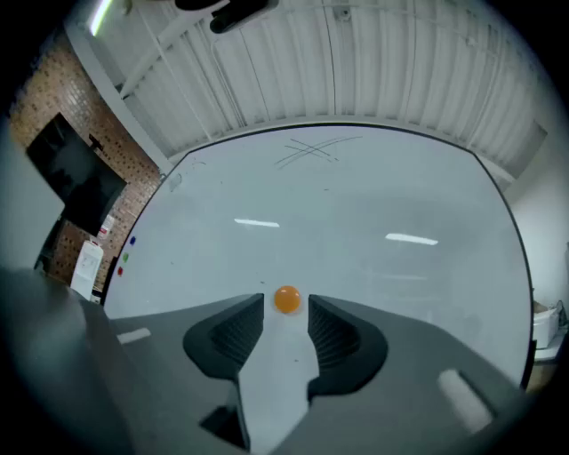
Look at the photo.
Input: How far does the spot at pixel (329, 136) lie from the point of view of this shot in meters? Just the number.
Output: 0.307
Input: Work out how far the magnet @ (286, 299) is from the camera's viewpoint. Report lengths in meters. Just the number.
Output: 0.144
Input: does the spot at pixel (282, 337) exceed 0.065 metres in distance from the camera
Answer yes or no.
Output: yes
